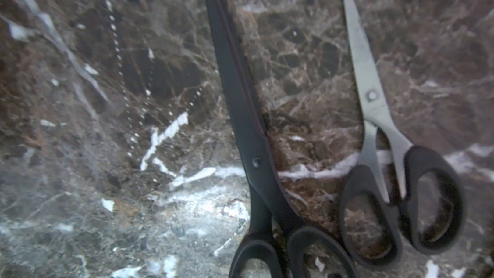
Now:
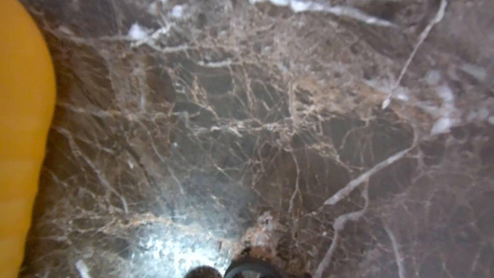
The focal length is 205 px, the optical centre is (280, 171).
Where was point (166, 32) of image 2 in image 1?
out of view
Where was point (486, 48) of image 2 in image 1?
out of view
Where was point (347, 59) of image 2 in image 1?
out of view
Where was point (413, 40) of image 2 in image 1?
out of view
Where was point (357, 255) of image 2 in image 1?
out of view
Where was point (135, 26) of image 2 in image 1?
out of view
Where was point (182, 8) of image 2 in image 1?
out of view
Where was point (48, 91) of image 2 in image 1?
out of view
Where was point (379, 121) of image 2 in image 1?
out of view
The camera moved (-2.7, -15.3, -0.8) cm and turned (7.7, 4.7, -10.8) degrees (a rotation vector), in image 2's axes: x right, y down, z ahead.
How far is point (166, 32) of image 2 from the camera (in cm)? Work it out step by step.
In image 1: out of view, so can't triangulate
Depth ≈ 8.7 cm
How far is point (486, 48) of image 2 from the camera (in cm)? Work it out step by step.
In image 1: out of view, so can't triangulate
Depth ≈ 8.6 cm
